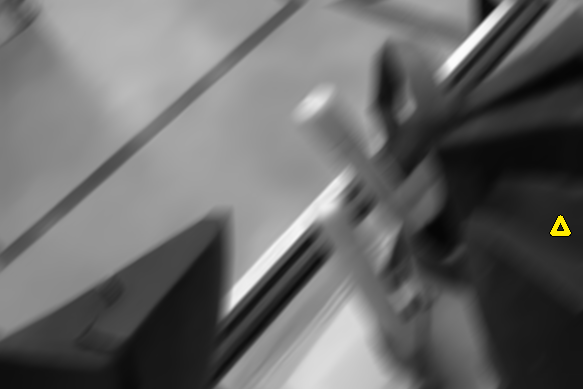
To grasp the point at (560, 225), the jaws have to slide right.
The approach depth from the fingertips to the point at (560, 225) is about 51 mm.
